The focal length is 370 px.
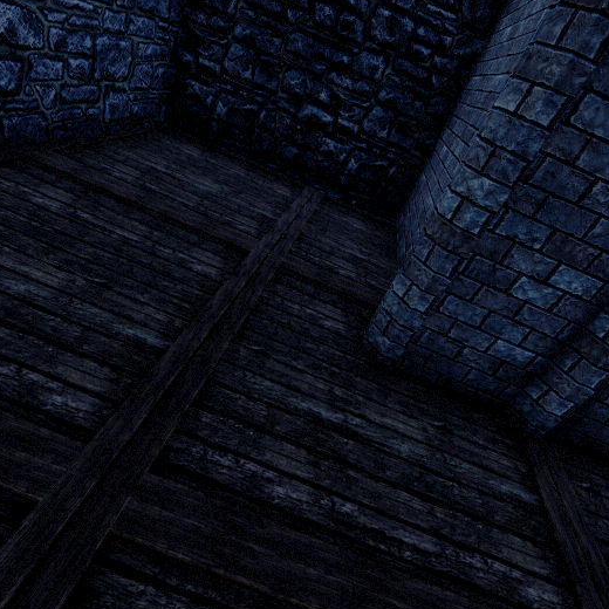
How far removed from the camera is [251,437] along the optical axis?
2373mm

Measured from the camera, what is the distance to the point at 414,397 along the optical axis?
324 cm

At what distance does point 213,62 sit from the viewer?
6576 mm

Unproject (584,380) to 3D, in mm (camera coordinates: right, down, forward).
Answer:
(2238, 609, 2925)

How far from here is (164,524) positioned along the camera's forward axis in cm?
179

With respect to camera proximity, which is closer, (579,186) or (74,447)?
(74,447)

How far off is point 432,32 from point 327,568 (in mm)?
7295

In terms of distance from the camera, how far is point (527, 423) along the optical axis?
3.28 meters

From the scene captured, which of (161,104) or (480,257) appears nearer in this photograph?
(480,257)

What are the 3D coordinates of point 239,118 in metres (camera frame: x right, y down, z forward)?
(-1.19, -3.40, 7.04)

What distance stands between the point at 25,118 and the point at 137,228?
6.56ft

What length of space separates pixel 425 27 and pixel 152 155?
15.4ft

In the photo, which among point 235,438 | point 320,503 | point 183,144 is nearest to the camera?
point 320,503

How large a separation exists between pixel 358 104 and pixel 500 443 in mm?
5819

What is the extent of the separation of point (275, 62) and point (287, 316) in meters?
5.19

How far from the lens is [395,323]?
3.27m

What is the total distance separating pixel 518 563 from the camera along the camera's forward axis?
2284 mm

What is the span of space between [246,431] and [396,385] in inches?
58.2

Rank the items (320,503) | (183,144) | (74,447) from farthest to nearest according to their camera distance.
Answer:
1. (183,144)
2. (320,503)
3. (74,447)

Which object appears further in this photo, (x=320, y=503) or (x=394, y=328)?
(x=394, y=328)

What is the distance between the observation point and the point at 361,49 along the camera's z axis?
6.24 metres

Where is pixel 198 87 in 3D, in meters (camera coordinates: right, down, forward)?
(-1.87, -3.82, 6.79)

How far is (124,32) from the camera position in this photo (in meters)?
5.26
